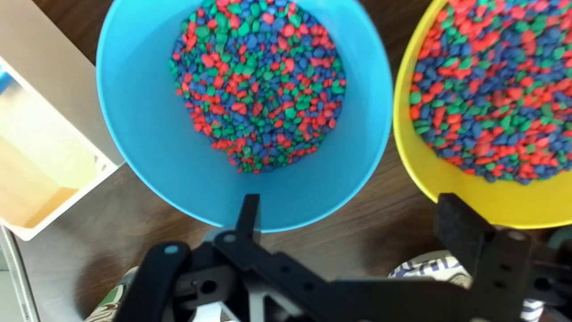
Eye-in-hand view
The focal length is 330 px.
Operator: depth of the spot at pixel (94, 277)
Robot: 0.402 m
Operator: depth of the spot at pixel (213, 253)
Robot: 0.113 m
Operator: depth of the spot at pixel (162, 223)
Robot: 0.342 m
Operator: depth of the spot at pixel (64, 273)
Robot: 0.406 m
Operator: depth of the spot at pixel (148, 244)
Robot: 0.361 m
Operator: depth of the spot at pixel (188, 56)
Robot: 0.238 m
